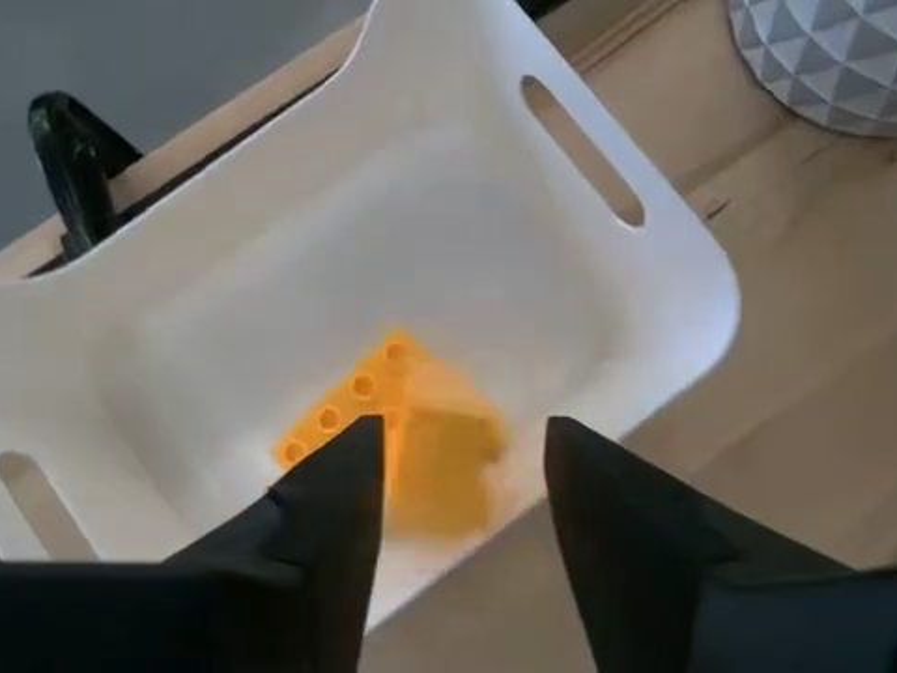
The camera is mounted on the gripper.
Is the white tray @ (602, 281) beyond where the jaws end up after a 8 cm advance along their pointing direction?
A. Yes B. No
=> A
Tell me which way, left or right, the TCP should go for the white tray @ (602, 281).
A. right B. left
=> A
